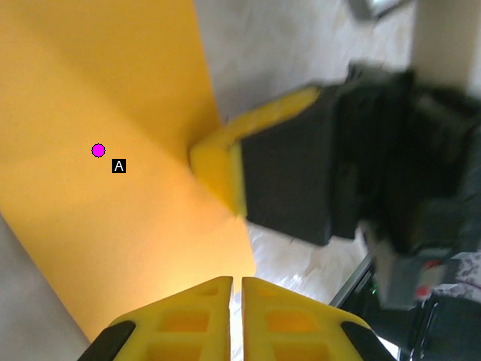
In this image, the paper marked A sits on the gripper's left.
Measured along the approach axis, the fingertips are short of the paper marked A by 3.5cm.
